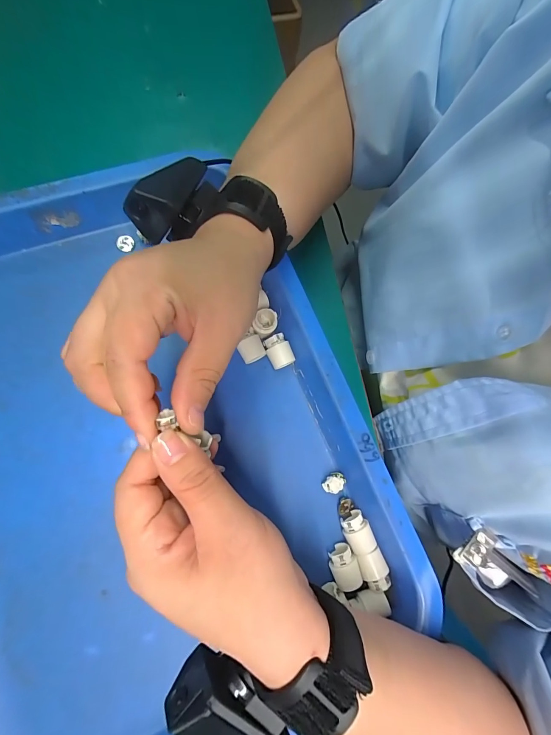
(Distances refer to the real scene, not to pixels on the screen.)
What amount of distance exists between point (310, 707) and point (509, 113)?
0.945 feet

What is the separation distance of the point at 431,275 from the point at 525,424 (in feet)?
0.330

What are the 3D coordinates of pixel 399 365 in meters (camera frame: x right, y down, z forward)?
(0.090, -0.002, 0.242)

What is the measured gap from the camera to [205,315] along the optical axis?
16.0 centimetres

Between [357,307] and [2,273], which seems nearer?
[2,273]

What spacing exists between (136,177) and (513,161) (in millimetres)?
266

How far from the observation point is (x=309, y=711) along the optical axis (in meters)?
0.141

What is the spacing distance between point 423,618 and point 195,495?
198mm

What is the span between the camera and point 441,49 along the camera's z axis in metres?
0.196

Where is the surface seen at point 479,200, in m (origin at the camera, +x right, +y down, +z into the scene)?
(0.112, -0.092, 0.183)

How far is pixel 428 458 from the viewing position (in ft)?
0.737

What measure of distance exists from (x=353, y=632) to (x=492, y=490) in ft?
0.354

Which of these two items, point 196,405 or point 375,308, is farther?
point 375,308

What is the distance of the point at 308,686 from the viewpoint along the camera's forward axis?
5.63 inches

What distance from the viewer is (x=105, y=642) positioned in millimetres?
238

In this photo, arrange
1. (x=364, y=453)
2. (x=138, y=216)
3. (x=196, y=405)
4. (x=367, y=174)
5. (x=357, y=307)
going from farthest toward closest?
(x=357, y=307), (x=367, y=174), (x=364, y=453), (x=138, y=216), (x=196, y=405)

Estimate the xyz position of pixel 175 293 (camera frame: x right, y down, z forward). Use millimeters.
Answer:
(-45, -34, 148)

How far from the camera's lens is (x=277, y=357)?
279mm

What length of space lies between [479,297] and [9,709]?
0.409 m

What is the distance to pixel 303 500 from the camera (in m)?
0.273

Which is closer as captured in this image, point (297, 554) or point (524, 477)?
point (524, 477)

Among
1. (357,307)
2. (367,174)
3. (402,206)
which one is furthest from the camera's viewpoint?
(357,307)

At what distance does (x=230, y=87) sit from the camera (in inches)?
20.65
